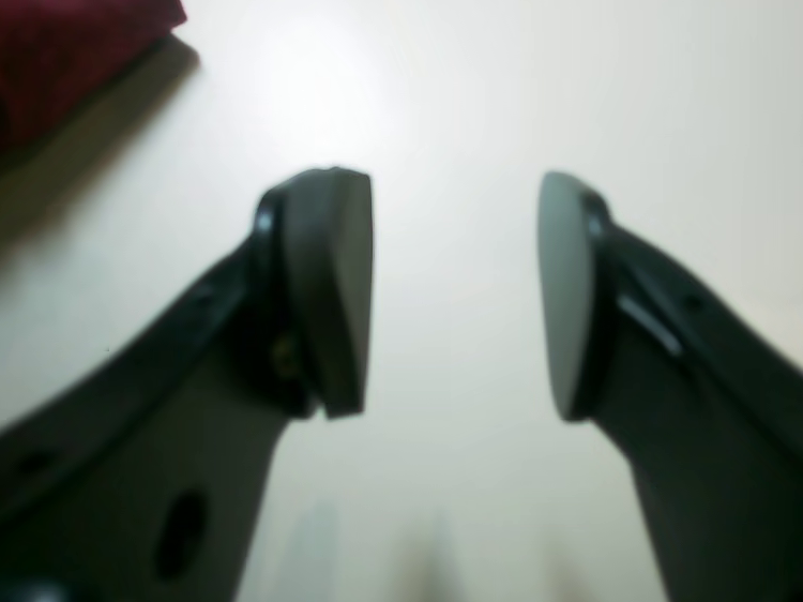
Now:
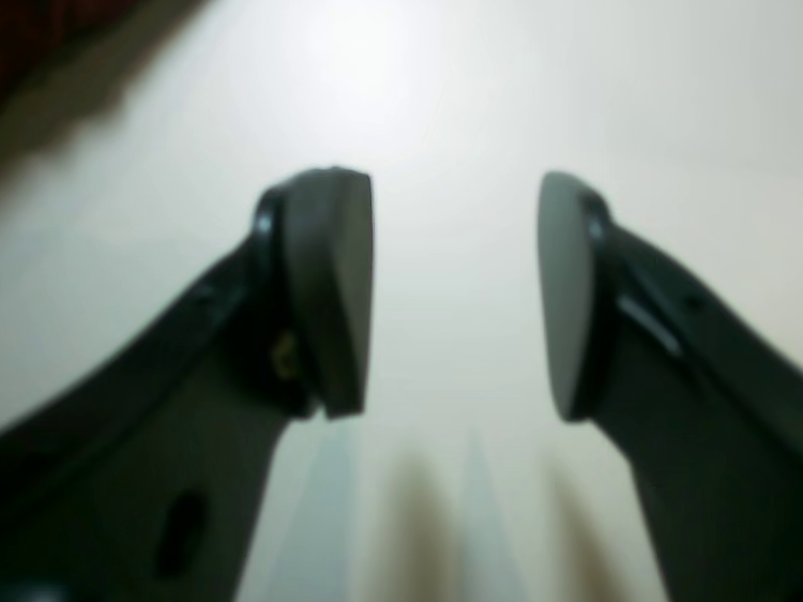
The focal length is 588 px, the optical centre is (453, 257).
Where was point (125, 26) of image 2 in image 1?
[61, 134]
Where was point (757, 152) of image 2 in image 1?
hidden
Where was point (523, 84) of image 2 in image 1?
[430, 196]
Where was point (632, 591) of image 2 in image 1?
out of view
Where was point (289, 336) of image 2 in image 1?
on the gripper
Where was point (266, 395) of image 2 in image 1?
on the gripper
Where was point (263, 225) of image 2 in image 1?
on the gripper
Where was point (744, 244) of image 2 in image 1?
hidden
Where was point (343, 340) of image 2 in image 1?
on the gripper
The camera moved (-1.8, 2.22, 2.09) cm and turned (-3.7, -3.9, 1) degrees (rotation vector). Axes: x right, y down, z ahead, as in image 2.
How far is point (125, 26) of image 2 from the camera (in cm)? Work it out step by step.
In image 1: (61, 134)
Lens distortion: small
Corrected for the turn = (61, 134) rotated by (3.7, 3.9, -1) degrees = (109, 106)
Disparity in y = 106 - 26 = 80 px
Pixels from centre = 106 - 257 = -151 px
Depth = (focal length · move down - pixels from centre · move ahead) / disparity = (588 · 2.22 - (-151) · 2.09) / 80 = (1305.36 - (-315.59)) / 80 = 1620.95 / 80 = 20.3 cm
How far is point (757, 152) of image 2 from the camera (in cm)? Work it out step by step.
In image 1: hidden, so can't triangulate
Depth by eye ≈ 20.2 cm
